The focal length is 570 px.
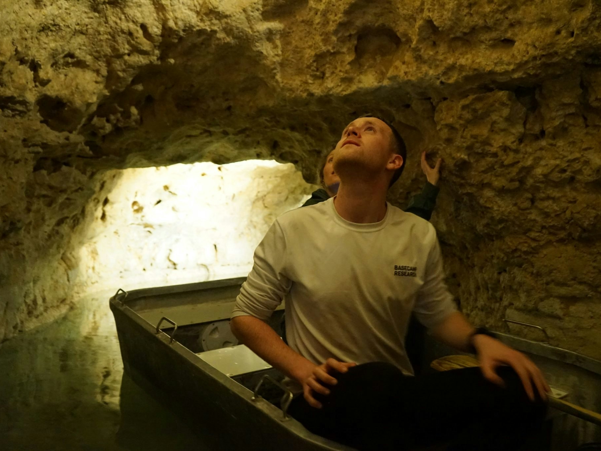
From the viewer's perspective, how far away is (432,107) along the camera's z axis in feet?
8.65

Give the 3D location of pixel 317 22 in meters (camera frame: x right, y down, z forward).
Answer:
(0.09, -1.01, 2.81)

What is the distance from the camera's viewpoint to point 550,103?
2207 millimetres

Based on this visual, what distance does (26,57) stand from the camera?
266cm

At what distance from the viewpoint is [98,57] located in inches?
113

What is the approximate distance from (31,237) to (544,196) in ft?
9.52

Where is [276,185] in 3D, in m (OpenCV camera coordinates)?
(-0.28, -0.46, 6.50)

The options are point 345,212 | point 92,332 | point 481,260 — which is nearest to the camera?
point 345,212

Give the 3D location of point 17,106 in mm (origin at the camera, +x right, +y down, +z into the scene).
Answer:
(-1346, -563, 2720)

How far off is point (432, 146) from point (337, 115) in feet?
2.40

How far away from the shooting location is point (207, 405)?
6.51 feet

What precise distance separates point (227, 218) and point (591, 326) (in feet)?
15.5

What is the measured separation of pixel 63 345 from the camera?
356 centimetres

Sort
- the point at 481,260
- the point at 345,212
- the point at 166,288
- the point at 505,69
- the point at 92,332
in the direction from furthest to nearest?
1. the point at 92,332
2. the point at 166,288
3. the point at 481,260
4. the point at 505,69
5. the point at 345,212

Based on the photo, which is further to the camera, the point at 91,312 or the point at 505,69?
the point at 91,312

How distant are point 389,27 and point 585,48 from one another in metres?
0.95

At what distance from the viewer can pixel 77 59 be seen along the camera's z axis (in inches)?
112

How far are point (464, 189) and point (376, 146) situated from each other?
1.03 meters

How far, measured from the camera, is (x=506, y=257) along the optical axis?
246 centimetres

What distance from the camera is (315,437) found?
1376 mm

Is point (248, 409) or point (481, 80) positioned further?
point (481, 80)

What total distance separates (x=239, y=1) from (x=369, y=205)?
1.79 meters

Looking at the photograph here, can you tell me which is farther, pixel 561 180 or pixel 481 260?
pixel 481 260
